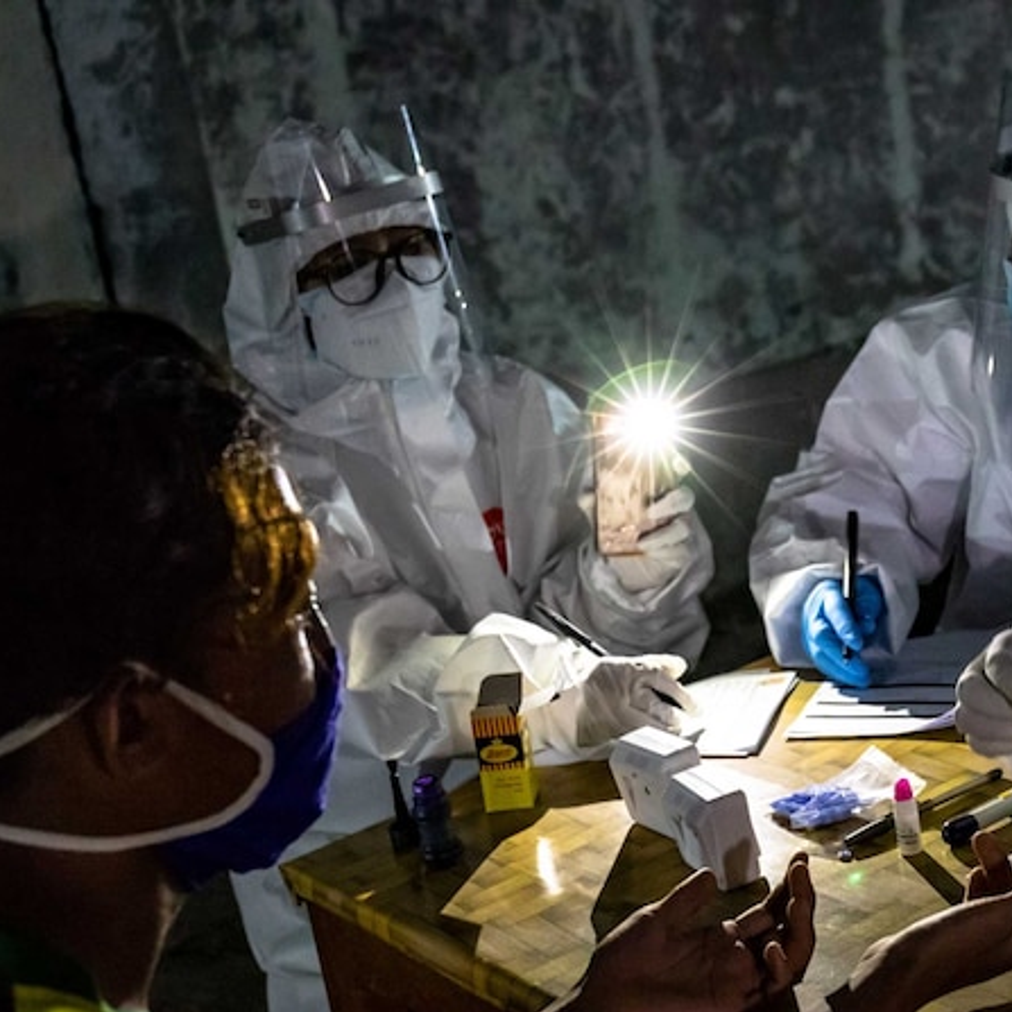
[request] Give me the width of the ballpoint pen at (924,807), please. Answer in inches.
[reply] 0.4 inches
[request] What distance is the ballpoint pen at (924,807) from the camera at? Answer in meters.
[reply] 1.798 meters
